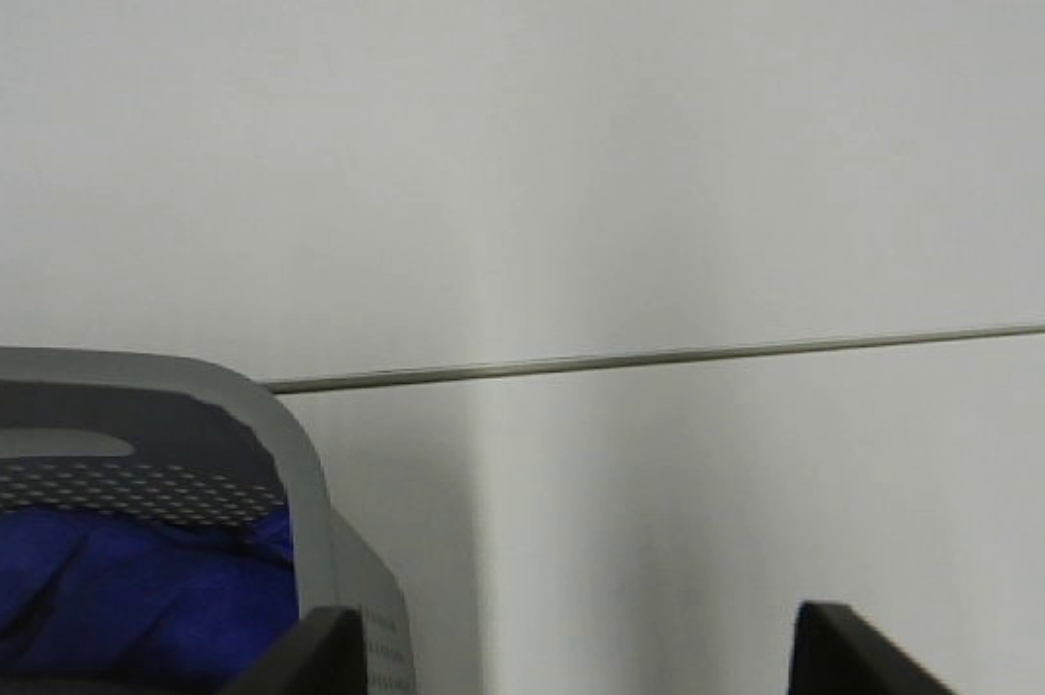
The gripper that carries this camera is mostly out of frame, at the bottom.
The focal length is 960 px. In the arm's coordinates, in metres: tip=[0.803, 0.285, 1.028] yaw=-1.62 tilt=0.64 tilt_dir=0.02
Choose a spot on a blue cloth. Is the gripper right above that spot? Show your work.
Blue cloth: at (67, 593)
Where the gripper would land: (591, 688)
Error right in the picture ~ -0.191 m
Error up in the picture ~ 0.031 m
Picture right, in the arm's axes = (cos(yaw), sin(yaw)) = (cos(-1.62), sin(-1.62)) = (-0.049, -0.999)
Picture up, in the arm's axes = (-sin(yaw), cos(yaw)) = (0.999, -0.049)
Move = error right * picture right + error up * picture up = -0.191 * (-0.049, -0.999) + 0.031 * (0.999, -0.049) = (0.040, 0.189) m
Target = tip + move = (0.803, 0.285) + (0.040, 0.189) = (0.843, 0.474) m
Distance to move = sqrt(0.040**2 + 0.189**2) = 0.193 m
Lined up (within 0.02 m)? 0.193 >= 0.02, so no
